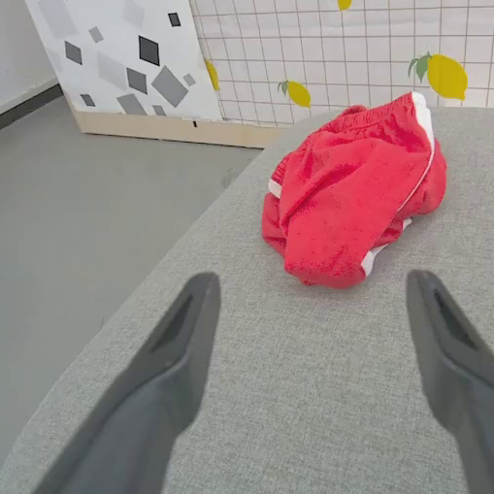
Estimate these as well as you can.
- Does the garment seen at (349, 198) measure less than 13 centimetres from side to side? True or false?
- True.
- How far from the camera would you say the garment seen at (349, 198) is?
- I'd estimate 11.7 inches.
